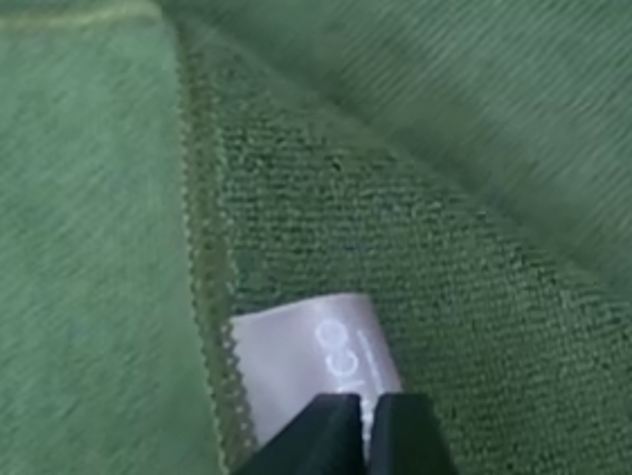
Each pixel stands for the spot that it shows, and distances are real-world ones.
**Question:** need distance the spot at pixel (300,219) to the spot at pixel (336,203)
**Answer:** 0.7 cm

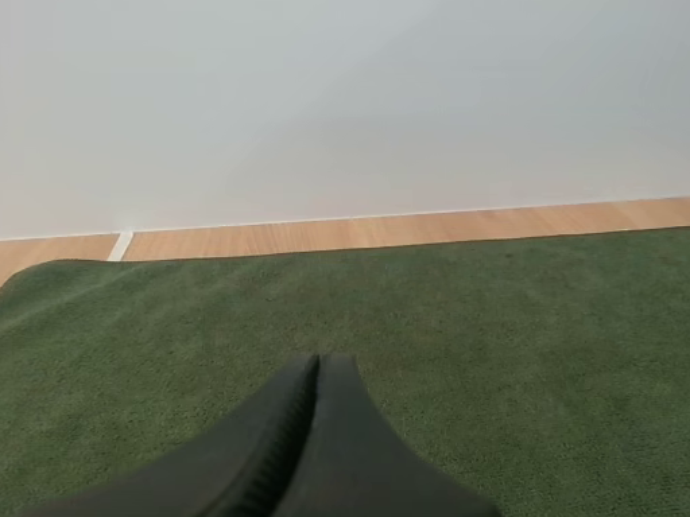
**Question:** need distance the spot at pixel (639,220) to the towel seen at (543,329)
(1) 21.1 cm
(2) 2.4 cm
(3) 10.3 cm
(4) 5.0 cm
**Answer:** 1

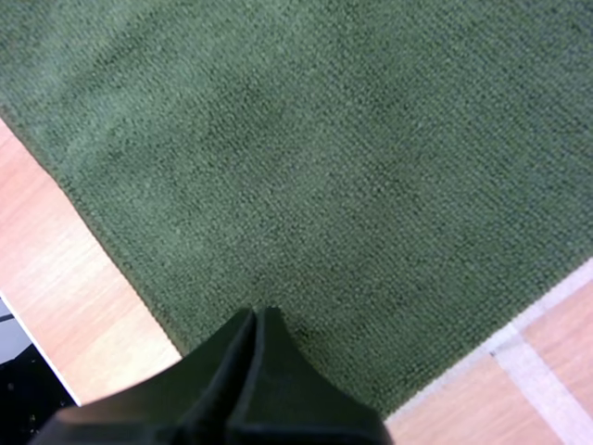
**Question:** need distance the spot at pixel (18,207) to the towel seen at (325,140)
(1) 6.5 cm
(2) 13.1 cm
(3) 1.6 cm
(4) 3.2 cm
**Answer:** 2

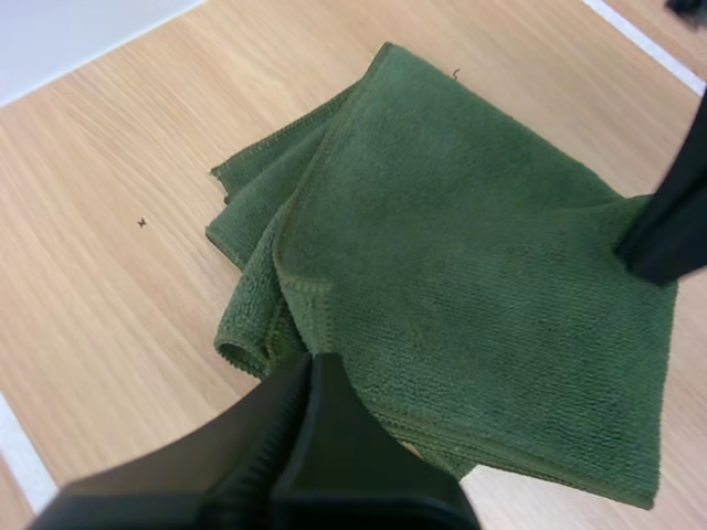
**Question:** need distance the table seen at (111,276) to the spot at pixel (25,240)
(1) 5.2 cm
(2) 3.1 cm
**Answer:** 1

